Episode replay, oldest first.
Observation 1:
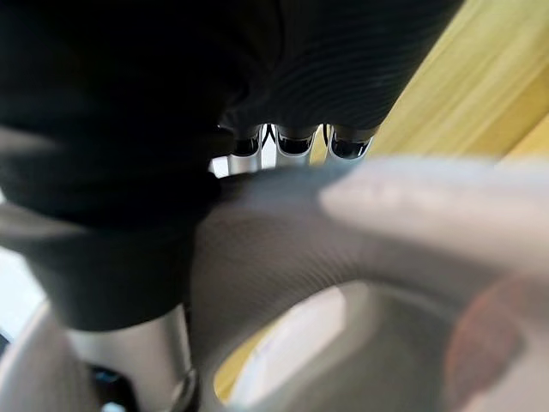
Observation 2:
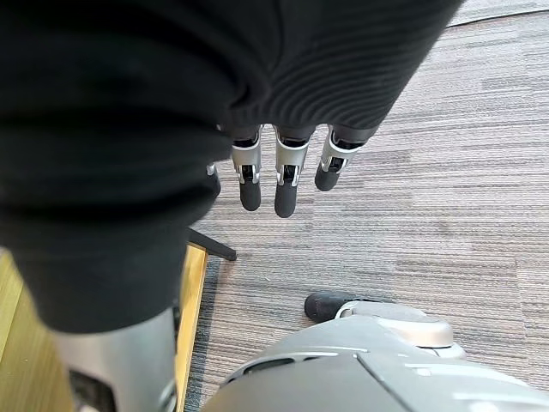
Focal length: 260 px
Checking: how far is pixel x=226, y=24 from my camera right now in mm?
37 mm

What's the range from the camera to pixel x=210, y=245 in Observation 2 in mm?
515 mm

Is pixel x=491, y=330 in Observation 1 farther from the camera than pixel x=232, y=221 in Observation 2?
No

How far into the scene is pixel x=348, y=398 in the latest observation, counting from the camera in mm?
85 mm

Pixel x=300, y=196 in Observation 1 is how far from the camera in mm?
81 mm

